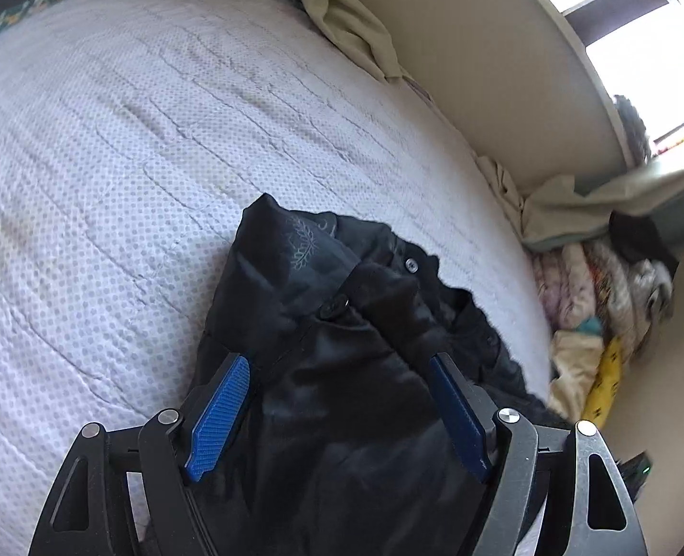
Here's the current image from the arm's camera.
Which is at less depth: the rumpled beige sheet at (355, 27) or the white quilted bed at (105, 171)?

The white quilted bed is the nearer one.

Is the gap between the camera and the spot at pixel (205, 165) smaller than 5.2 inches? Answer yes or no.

No.

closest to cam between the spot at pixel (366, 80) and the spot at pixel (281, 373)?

Should be the spot at pixel (281, 373).

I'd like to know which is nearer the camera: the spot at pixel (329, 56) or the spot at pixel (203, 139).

Looks like the spot at pixel (203, 139).

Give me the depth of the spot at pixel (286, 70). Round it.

14 inches or so.

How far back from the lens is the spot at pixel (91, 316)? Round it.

5 inches or so.

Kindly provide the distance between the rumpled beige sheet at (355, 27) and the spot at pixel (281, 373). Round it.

The distance is about 29 inches.

